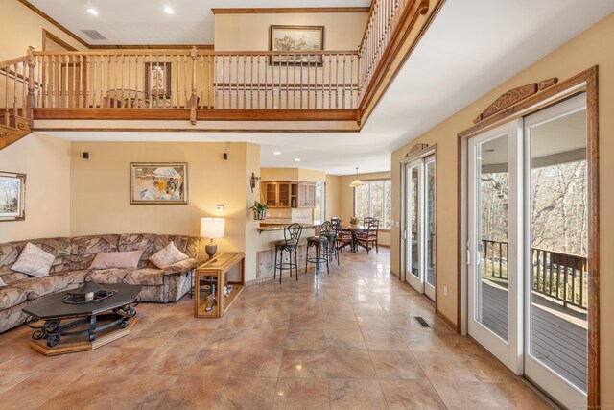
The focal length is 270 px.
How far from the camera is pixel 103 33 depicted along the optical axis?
18.6 ft

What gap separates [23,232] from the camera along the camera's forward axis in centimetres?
416

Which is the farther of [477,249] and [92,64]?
[92,64]

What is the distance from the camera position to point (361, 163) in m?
7.79

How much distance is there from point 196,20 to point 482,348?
274 inches

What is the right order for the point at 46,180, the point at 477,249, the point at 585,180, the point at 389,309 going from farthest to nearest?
1. the point at 46,180
2. the point at 389,309
3. the point at 477,249
4. the point at 585,180

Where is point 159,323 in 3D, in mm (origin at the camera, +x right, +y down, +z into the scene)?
(-1846, 1479, 3383)

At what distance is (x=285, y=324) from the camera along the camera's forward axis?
3.35 meters

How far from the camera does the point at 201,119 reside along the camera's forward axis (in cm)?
423

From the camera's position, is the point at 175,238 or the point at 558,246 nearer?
the point at 558,246

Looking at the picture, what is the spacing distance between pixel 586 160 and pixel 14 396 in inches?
177

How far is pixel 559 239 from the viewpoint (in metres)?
2.11

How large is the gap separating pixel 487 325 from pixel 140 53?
5870 mm

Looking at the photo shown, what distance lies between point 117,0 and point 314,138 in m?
4.24

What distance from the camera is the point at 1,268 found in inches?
139

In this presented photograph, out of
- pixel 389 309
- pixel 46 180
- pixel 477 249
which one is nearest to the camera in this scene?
pixel 477 249

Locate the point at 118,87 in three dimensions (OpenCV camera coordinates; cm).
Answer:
(-405, -252, 580)

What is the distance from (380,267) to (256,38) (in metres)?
5.51

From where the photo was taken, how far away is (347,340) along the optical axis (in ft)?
9.66

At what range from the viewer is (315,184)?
10.1 metres

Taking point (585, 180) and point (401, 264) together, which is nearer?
point (585, 180)

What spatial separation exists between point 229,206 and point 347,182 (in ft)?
22.3

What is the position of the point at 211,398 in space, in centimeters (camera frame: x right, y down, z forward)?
(-73, 148, 206)
